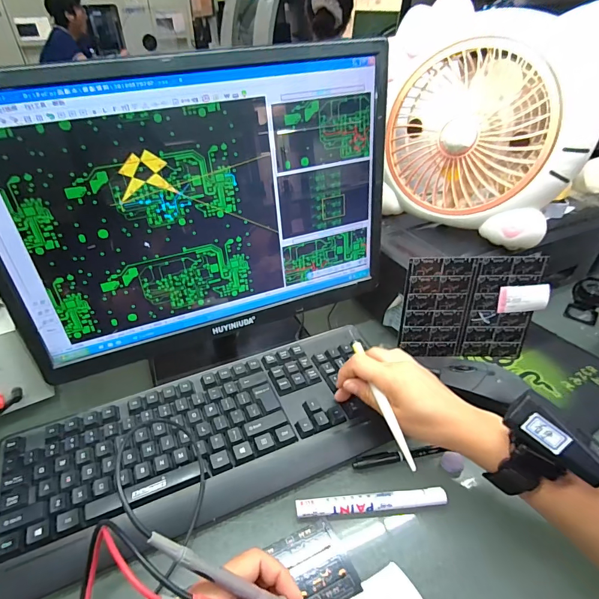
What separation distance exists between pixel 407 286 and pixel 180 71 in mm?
346

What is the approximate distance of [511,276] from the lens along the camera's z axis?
0.482 m

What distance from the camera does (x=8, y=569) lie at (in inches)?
11.00

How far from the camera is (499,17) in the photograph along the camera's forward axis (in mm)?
433

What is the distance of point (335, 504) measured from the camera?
0.343 meters

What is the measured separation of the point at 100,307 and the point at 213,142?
0.214m

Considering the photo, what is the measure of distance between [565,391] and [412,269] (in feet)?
0.803

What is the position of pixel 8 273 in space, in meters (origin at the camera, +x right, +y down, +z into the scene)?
(-0.283, -0.025, 0.335)

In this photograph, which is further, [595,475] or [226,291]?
[226,291]

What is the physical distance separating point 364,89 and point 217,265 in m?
0.252

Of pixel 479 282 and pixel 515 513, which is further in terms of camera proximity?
pixel 479 282

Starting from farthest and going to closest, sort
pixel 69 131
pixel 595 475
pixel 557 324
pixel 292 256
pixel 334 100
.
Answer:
1. pixel 557 324
2. pixel 292 256
3. pixel 334 100
4. pixel 69 131
5. pixel 595 475

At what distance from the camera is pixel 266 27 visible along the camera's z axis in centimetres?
214.1

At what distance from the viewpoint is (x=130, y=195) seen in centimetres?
35.6

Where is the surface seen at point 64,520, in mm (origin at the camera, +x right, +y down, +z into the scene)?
(-210, 197, 303)

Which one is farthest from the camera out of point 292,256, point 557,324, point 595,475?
point 557,324

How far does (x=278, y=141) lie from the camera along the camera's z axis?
0.398 meters

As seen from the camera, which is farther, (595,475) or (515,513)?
(515,513)

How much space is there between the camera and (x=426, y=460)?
0.407 meters

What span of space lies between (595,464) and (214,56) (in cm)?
45.5

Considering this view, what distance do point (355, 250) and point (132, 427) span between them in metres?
0.347

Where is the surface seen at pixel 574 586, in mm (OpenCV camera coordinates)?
(228, 241, 314)

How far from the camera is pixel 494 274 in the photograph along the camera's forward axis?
48.0cm
